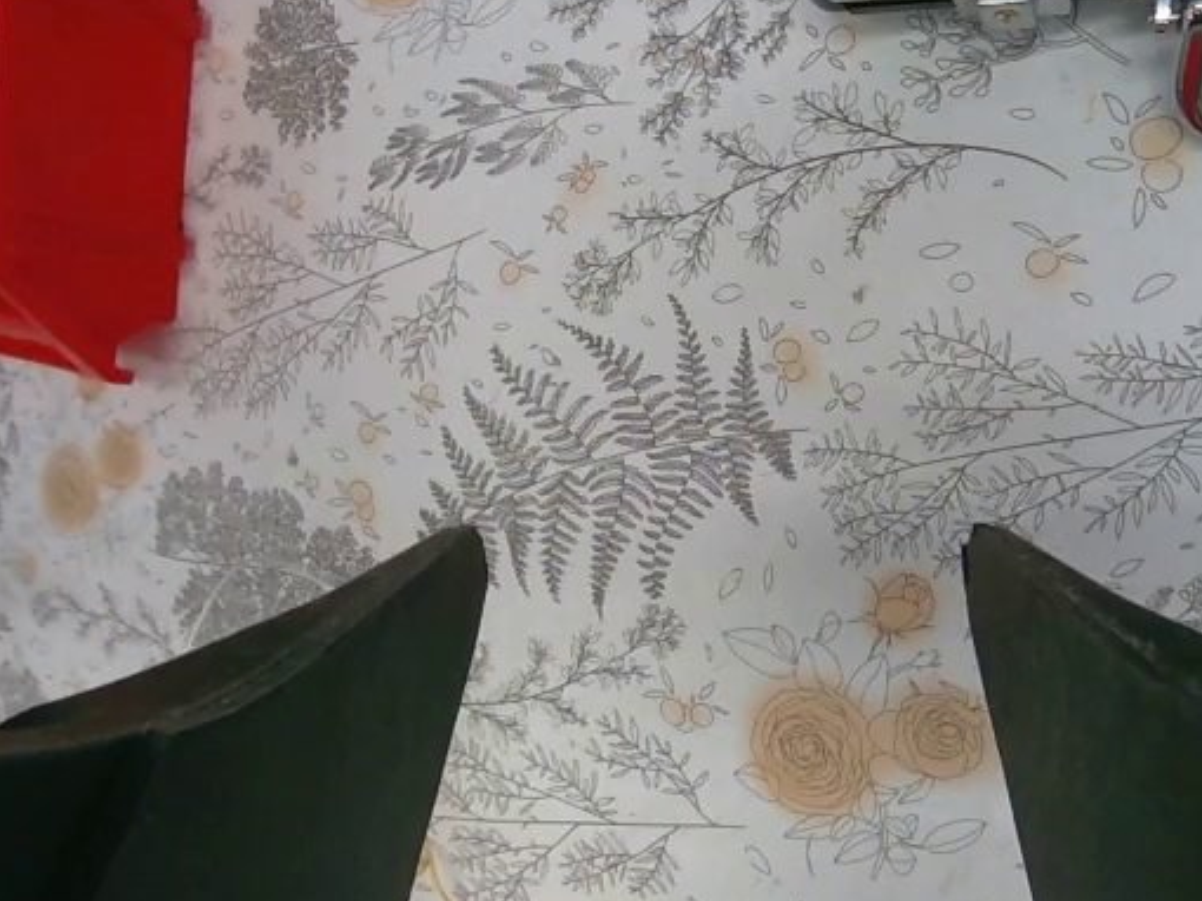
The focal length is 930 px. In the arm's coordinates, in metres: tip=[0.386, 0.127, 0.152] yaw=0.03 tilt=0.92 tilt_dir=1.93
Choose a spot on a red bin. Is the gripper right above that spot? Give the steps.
Red bin: at (88, 20)
Where the gripper would land: (912, 486)
Offset right in the image ≈ -0.290 m
Offset up in the image ≈ 0.166 m
Image right, in the arm's axes = (cos(yaw), sin(yaw)) = (cos(0.03), sin(0.03)) = (1.000, 0.030)
Image up, in the arm's axes = (-sin(yaw), cos(yaw)) = (-0.030, 1.000)
Move = offset right × image right + offset up × image up = -0.290 × (1.000, 0.030) + 0.166 × (-0.030, 1.000) = (-0.295, 0.157) m
Goal = tip + move = (0.386, 0.127) + (-0.295, 0.157) = (0.091, 0.284) m
Distance to move = √((-0.295)² + 0.157²) = 0.334 m
Lined up (within 0.02 m)? 0.334 ≥ 0.02, so no
